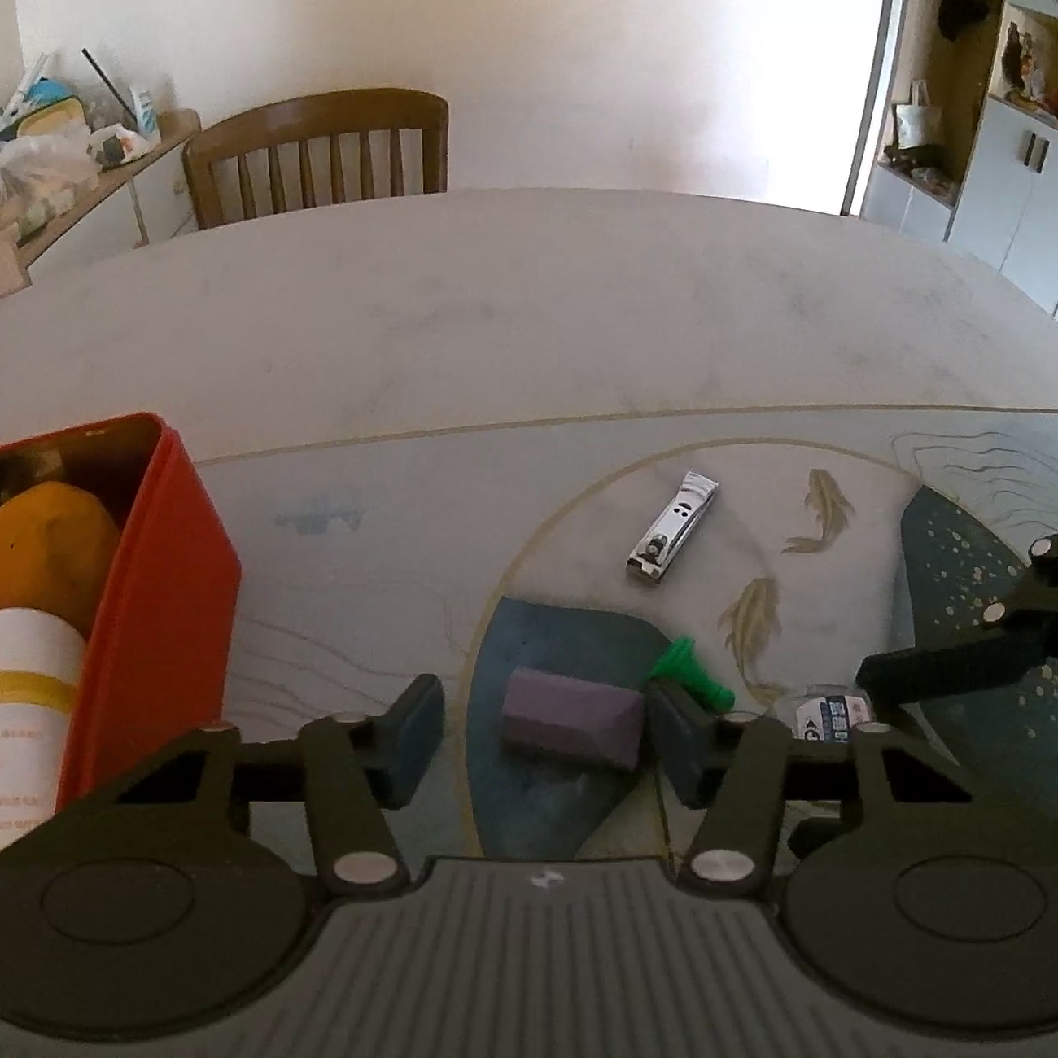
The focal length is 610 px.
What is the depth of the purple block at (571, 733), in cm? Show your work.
Actual span ~ 2.3 cm
Endpoints: (566, 763), (581, 678)
Span in pixels = sqrt((581 - 566)**2 + (763 - 678)**2) = 86 px
Distance = focal length * actual span / span in pixels = 610 * 2.3 / 86 = 16.3 cm
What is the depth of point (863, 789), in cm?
7.3
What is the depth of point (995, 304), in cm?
38.3
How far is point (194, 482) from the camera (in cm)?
16.1
